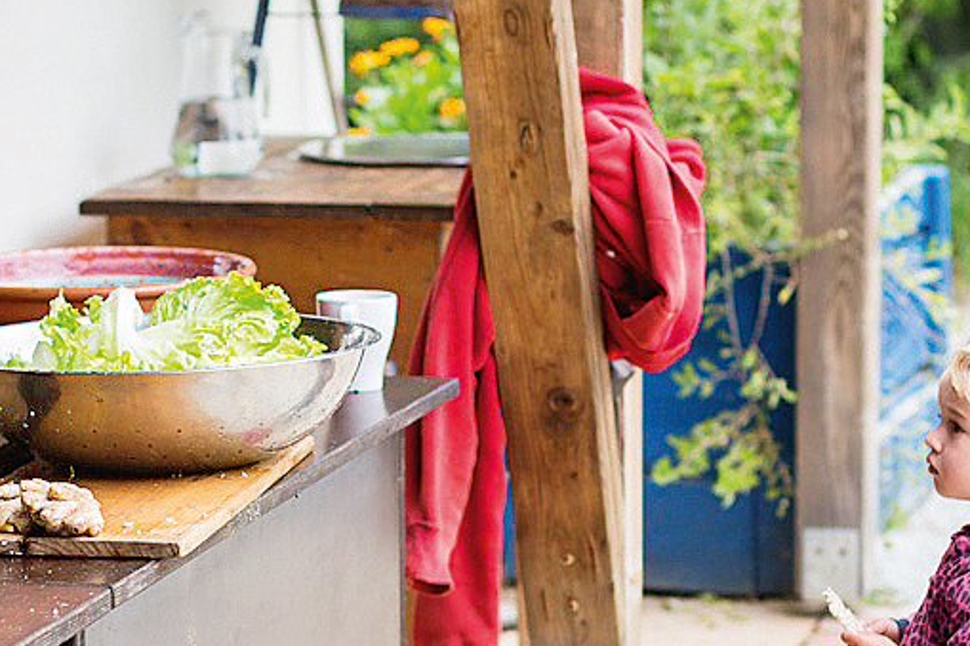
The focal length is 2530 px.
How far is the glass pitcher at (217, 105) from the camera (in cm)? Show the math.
Edges: (202, 16), (202, 175)
Physical size ≈ 31.1 cm
Apparent size = 175 - 16 = 159 px
Distance = focal length × physical size / apparent size = 2530 × 31.1 / 159 = 494.9 cm
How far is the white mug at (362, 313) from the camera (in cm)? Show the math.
Edges: (357, 289), (357, 393)
Physical size ≈ 14.3 cm
Apparent size = 393 - 289 = 104 px
Distance = focal length × physical size / apparent size = 2530 × 14.3 / 104 = 347.9 cm
